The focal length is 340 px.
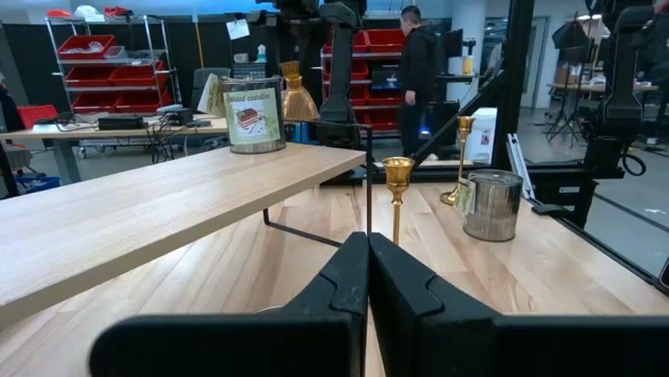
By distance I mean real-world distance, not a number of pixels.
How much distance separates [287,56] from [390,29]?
2920mm

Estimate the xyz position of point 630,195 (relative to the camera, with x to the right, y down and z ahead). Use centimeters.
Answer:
(244.8, 3.0, 279.1)

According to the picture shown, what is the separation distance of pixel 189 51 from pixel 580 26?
405.6cm

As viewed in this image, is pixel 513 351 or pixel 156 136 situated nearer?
pixel 513 351

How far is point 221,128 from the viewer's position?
2.011m

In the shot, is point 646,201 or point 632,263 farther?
point 646,201

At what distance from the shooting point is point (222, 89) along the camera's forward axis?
433mm

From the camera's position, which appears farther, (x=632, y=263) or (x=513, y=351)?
(x=632, y=263)

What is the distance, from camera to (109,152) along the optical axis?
4084mm

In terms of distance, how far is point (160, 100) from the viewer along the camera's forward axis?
3.480m

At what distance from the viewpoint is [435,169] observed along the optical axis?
788 mm

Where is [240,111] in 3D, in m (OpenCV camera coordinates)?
(-0.120, -0.100, 0.422)

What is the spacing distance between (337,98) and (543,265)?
46.8cm

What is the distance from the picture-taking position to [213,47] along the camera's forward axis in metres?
3.442

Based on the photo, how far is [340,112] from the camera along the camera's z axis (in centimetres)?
70.1

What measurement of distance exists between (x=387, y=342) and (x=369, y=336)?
271mm

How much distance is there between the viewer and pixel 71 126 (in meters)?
2.137
